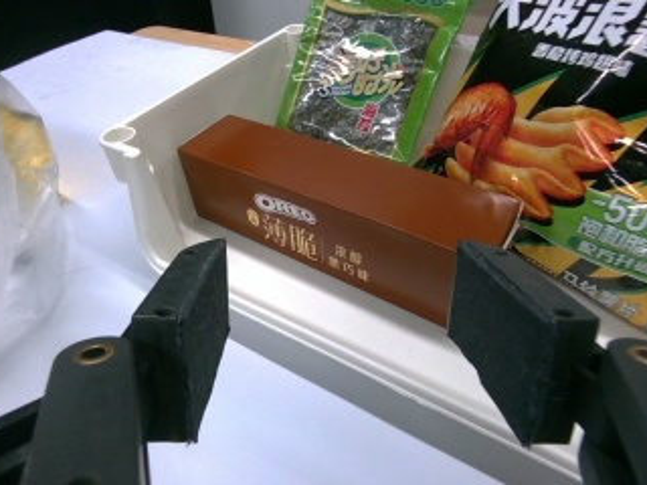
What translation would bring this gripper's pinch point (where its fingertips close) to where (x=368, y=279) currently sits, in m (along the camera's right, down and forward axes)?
(0.020, 0.013, 0.117)

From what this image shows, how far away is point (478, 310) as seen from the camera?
94mm

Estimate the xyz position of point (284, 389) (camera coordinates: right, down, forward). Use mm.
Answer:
(-18, 67, 201)

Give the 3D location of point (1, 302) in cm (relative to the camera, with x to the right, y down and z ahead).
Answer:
(-15.3, 2.8, 19.9)

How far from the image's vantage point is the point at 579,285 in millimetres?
219

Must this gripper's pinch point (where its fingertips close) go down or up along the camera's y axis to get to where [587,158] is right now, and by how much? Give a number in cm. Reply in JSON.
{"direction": "up", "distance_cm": 4.3}

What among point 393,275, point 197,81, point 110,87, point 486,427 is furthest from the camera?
point 110,87

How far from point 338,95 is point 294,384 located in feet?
0.63

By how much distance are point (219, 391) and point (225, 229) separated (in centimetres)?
11.2

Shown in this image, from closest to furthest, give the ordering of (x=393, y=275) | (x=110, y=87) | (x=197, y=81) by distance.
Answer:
(x=393, y=275) < (x=197, y=81) < (x=110, y=87)

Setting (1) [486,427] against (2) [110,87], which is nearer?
(1) [486,427]

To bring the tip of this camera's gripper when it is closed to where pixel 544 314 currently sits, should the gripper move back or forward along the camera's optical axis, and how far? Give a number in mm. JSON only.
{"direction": "back", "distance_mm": 38}

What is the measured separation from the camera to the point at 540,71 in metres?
0.20

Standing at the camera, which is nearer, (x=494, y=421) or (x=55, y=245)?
(x=494, y=421)

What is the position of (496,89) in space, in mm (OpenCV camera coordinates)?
(84, -75, 218)

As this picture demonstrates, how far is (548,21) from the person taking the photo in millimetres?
203

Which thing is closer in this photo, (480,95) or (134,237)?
(480,95)

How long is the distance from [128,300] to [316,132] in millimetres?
162

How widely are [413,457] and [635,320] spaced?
12.3 cm

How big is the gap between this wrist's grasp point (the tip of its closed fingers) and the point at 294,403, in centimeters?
10.8

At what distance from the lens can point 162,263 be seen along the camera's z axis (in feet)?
0.75

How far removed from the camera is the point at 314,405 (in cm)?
19.6

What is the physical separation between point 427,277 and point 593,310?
0.300 ft

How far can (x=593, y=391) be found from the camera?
0.07 metres

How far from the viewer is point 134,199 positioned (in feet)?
0.71

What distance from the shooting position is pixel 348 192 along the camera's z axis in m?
0.22
